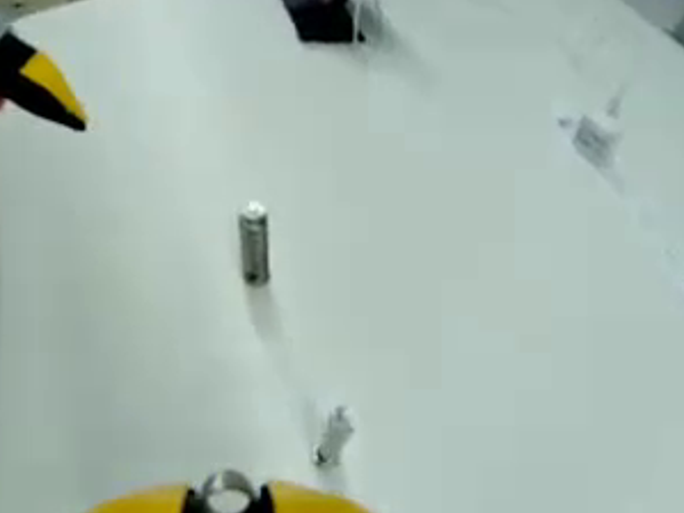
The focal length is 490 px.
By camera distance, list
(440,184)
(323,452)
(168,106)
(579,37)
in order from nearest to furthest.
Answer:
1. (323,452)
2. (440,184)
3. (168,106)
4. (579,37)

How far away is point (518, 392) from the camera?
25.8cm

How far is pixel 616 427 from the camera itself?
250 mm

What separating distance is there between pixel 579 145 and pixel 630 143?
0.314ft

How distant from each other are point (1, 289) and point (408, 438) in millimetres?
267

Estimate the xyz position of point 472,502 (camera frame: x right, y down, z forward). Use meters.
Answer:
(0.073, 0.123, 0.218)

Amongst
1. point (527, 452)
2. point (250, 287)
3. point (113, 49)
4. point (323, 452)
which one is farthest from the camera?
point (113, 49)

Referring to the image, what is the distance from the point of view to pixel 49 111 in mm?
202

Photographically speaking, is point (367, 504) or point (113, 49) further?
point (113, 49)

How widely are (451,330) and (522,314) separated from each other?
53 mm

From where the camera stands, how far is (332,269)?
29.6 cm

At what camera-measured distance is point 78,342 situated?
0.24 meters

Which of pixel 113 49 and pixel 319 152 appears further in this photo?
pixel 113 49

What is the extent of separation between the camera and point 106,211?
30.6 centimetres

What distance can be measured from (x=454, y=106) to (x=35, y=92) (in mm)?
349

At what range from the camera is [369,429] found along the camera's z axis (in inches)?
9.34

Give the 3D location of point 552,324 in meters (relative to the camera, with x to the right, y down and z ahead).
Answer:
(0.139, 0.042, 0.290)

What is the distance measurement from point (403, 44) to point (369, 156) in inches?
8.13

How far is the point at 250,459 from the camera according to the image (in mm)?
219

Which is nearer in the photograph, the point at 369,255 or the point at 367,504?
the point at 367,504

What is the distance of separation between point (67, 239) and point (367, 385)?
0.715ft

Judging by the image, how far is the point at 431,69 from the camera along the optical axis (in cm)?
46.3

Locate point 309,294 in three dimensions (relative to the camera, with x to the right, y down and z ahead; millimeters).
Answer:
(-19, 22, 284)
